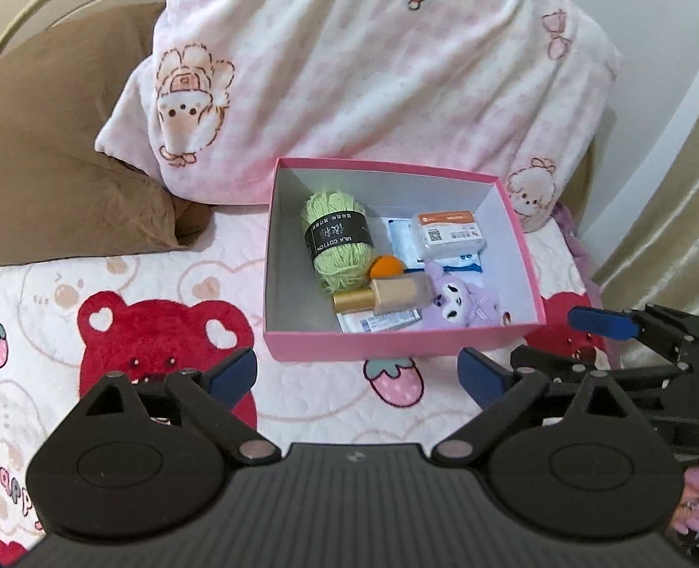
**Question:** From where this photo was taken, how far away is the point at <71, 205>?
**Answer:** about 314 mm

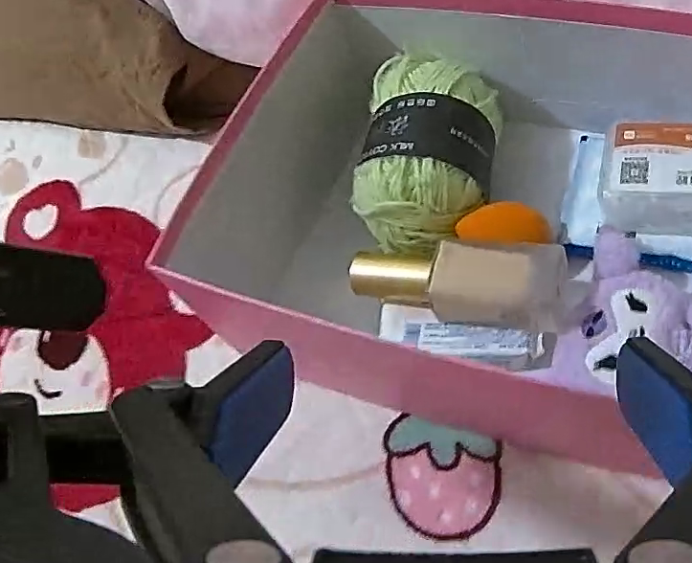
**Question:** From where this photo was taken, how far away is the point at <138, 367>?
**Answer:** about 430 mm

